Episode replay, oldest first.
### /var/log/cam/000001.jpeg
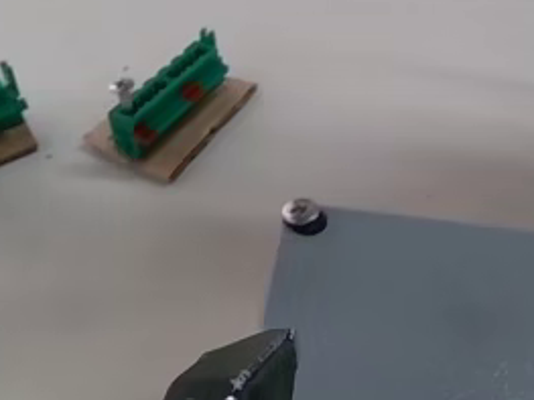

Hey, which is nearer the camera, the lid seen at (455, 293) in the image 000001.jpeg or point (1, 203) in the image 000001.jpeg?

Looking at the lid seen at (455, 293) in the image 000001.jpeg and point (1, 203) in the image 000001.jpeg, the camera sits closer to the lid seen at (455, 293) in the image 000001.jpeg.

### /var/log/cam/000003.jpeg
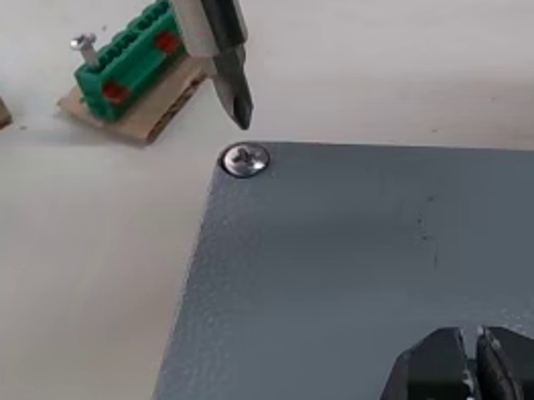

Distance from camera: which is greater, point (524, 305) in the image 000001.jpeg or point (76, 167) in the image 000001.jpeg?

Between point (524, 305) in the image 000001.jpeg and point (76, 167) in the image 000001.jpeg, the greater distance from the camera belongs to point (76, 167) in the image 000001.jpeg.

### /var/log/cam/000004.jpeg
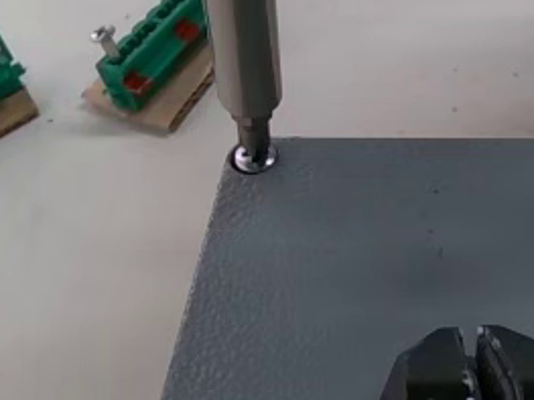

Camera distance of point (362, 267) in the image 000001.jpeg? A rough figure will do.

From the lens, point (362, 267) in the image 000001.jpeg is about 143mm away.

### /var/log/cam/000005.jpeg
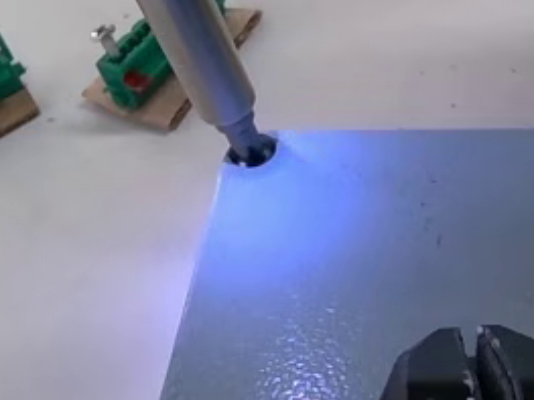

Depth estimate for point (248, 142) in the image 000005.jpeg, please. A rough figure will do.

From where the picture was taken, point (248, 142) in the image 000005.jpeg is about 135mm away.

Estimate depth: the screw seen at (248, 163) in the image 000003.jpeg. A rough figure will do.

The distance between the lens and the screw seen at (248, 163) in the image 000003.jpeg is 133mm.

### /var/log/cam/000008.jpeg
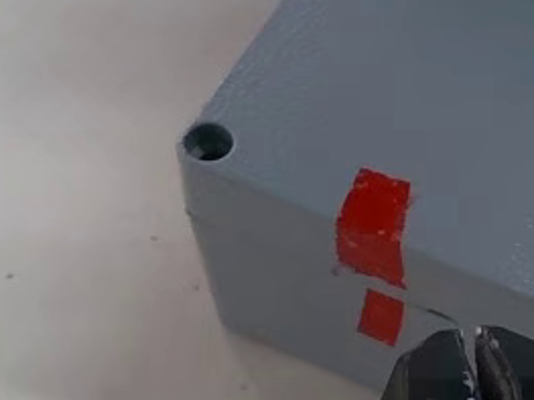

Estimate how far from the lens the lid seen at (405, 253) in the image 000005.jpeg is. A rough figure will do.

Relative to the camera, the lid seen at (405, 253) in the image 000005.jpeg sits at a depth of 118mm.

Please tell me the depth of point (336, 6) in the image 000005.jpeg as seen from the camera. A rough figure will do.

Along the camera's viewing axis, point (336, 6) in the image 000005.jpeg is 252mm out.

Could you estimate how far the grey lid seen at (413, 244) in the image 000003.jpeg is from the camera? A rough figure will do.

Seen from the camera, the grey lid seen at (413, 244) in the image 000003.jpeg lies at a depth of 118mm.

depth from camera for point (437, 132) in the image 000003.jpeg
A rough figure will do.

The camera sees point (437, 132) in the image 000003.jpeg at a depth of 215mm.

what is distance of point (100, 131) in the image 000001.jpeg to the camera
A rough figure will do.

The distance from the camera to point (100, 131) in the image 000001.jpeg is 252mm.

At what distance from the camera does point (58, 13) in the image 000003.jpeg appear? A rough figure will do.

Point (58, 13) in the image 000003.jpeg has a depth from the camera of 274mm.

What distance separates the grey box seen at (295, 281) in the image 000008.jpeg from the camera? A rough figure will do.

The grey box seen at (295, 281) in the image 000008.jpeg sits 140mm from the camera.

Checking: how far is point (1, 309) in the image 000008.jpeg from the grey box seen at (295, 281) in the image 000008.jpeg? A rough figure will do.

The distance of point (1, 309) in the image 000008.jpeg from the grey box seen at (295, 281) in the image 000008.jpeg is about 72mm.

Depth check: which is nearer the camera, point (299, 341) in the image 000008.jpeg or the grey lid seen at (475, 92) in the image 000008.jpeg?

Of point (299, 341) in the image 000008.jpeg and the grey lid seen at (475, 92) in the image 000008.jpeg, the camera is closer to the grey lid seen at (475, 92) in the image 000008.jpeg.

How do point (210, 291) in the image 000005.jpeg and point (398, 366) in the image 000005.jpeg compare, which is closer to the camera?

Comparing point (210, 291) in the image 000005.jpeg and point (398, 366) in the image 000005.jpeg, the smaller distance from the camera belongs to point (398, 366) in the image 000005.jpeg.

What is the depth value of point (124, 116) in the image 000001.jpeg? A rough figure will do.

Seen from the camera, point (124, 116) in the image 000001.jpeg lies at a depth of 235mm.

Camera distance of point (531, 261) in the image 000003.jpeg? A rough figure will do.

Point (531, 261) in the image 000003.jpeg has a depth from the camera of 113mm.

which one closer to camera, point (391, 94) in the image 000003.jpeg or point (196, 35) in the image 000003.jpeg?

Comparing point (391, 94) in the image 000003.jpeg with point (196, 35) in the image 000003.jpeg, the nearer to the camera is point (196, 35) in the image 000003.jpeg.

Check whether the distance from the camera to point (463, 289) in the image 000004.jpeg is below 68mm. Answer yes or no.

No.

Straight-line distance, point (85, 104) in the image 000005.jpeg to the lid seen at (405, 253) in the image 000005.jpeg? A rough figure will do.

Point (85, 104) in the image 000005.jpeg and the lid seen at (405, 253) in the image 000005.jpeg are 147mm apart.

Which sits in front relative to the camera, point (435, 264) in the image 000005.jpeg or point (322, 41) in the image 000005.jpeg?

Between point (435, 264) in the image 000005.jpeg and point (322, 41) in the image 000005.jpeg, the lens is nearest to point (435, 264) in the image 000005.jpeg.

